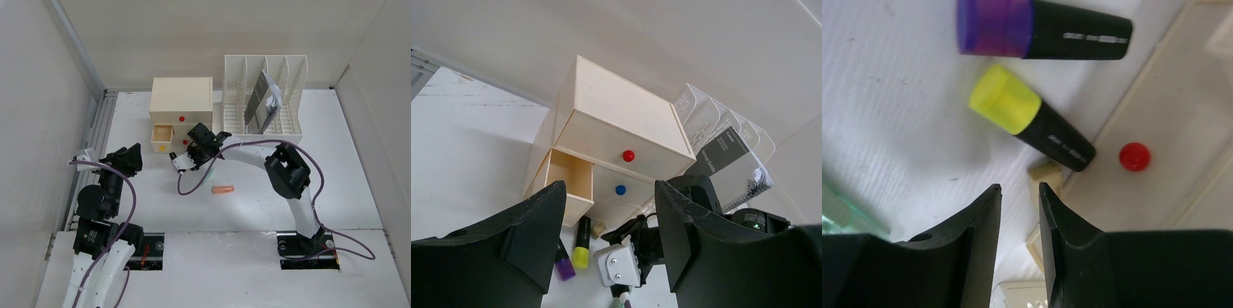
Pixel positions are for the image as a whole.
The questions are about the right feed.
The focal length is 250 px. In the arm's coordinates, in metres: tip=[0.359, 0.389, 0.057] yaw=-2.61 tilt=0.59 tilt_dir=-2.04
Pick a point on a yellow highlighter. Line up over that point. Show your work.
Yellow highlighter: pixel (1027, 119)
Where the gripper would land: (1001, 166)
Gap right in the image ≈ 0.012 m
Gap up in the image ≈ 0.037 m
Image right, in the arm's axes = (cos(yaw), sin(yaw)) = (cos(-2.61), sin(-2.61)) = (-0.862, -0.507)
Image up, in the arm's axes = (-sin(yaw), cos(yaw)) = (0.507, -0.862)
Move = gap right · image right + gap up · image up = 0.012 · (-0.862, -0.507) + 0.037 · (0.507, -0.862) = (0.008, -0.038) m
New position = tip + move = (0.359, 0.389) + (0.008, -0.038) = (0.367, 0.351) m
Length of the move = √(0.008² + (-0.038)²) = 0.039 m
Lined up to begin with (within 0.02 m)? 0.039 ≥ 0.02, so no
